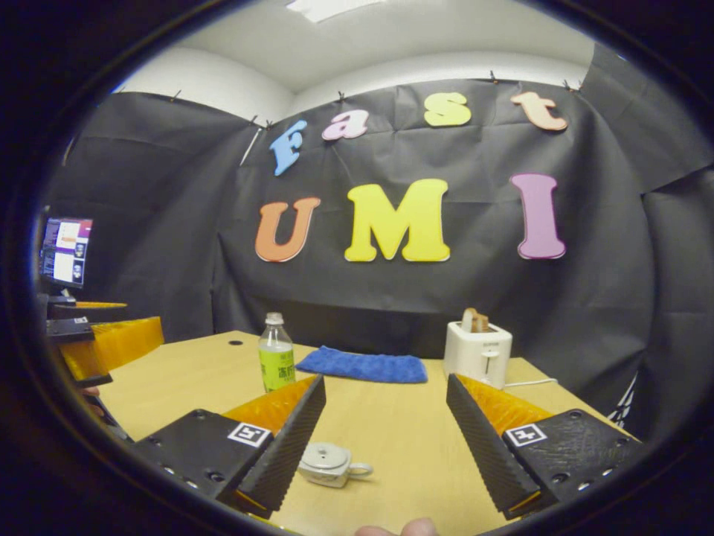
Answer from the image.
How far is the surface at (368, 231) from me, looking through this camera? I need it in cm. Format: JSON Answer: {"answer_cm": 81.7}
What is the depth value of the table at pixel (393, 439)? I need it in cm. Format: JSON Answer: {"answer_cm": 28.9}
quick check: the surface at (503, 132) or the surface at (290, 145) closer to cam? Format: JSON Answer: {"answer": "surface at (503, 132)"}
How far away does the surface at (217, 171) sit from the point where this was shot? I need it in cm. Format: JSON Answer: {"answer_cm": 104.5}
